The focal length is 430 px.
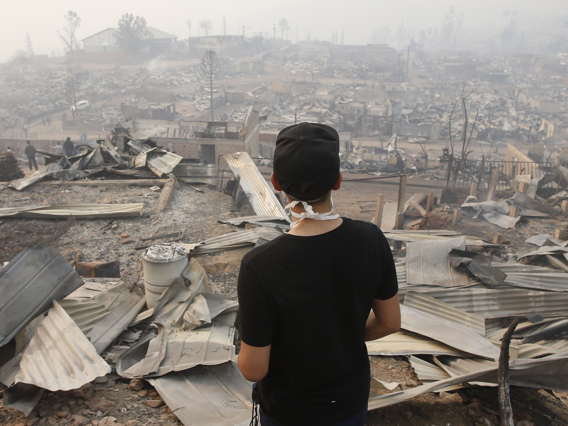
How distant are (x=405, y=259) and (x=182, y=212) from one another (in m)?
4.25

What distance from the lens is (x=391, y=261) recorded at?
1.42m

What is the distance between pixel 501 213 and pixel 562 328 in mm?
6657

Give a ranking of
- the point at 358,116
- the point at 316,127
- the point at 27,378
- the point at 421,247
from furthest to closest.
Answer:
1. the point at 358,116
2. the point at 421,247
3. the point at 27,378
4. the point at 316,127

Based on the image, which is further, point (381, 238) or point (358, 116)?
point (358, 116)

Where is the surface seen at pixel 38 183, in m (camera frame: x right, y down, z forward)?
(-5.35, -0.65, 8.85)

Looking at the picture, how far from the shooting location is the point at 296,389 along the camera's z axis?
137cm

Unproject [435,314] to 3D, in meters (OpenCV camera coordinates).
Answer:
(1.36, 0.91, 4.03)

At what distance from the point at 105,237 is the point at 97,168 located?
13.1 ft

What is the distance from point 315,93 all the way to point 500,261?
37636mm

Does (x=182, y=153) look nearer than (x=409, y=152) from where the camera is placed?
Yes

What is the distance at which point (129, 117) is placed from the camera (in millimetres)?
29066

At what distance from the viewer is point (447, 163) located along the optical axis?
56.6 ft

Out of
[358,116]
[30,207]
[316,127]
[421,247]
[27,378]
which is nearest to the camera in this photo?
[316,127]

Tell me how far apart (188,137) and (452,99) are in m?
36.0

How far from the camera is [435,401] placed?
9.76 feet

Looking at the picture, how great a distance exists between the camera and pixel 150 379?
10.1 feet

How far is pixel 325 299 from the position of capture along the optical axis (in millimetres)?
1282

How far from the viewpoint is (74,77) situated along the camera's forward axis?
1729 inches

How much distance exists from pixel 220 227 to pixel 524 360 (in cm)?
487

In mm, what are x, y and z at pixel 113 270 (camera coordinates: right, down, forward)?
(-2198, 731, 5341)

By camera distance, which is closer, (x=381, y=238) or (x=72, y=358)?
(x=381, y=238)

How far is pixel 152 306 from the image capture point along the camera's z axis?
12.9ft
